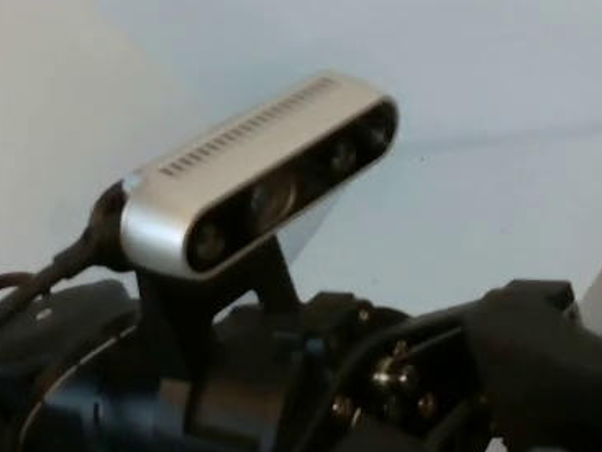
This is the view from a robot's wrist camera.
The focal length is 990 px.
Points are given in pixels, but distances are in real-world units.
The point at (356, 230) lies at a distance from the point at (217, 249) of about 86 centimeters.
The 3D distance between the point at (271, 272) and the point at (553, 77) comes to 62 centimeters.
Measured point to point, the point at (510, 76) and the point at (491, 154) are 11 centimeters apart.
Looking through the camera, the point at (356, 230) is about 110 centimeters away.
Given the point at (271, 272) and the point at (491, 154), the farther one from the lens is the point at (491, 154).
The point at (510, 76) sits 87 centimeters from the camera.
